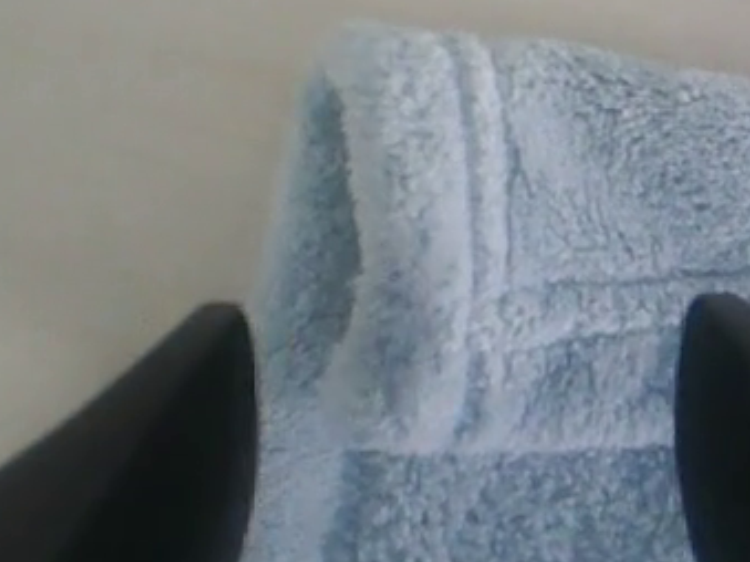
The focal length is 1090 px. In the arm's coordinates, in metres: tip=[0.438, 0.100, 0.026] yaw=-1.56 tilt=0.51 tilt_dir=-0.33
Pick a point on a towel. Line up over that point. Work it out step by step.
Towel: at (507, 211)
Going straight down, the gripper lands at: (436, 395)
Error right in the picture ≈ 0.010 m
Error up in the picture ≈ 0.026 m
Picture right, in the arm's axes = (cos(yaw), sin(yaw)) = (cos(-1.56), sin(-1.56)) = (0.011, -1.000)
Picture up, in the arm's axes = (-sin(yaw), cos(yaw)) = (1.000, 0.011)
Move = error right × picture right + error up × picture up = 0.010 × (0.011, -1.000) + 0.026 × (1.000, 0.011) = (0.026, -0.010) m
Goal = tip + move = (0.438, 0.100) + (0.026, -0.010) = (0.464, 0.090) m
Length of the move = √(0.026² + (-0.010)²) = 0.028 m
Lined up to begin with (within 0.02 m)? 0.028 ≥ 0.02, so no
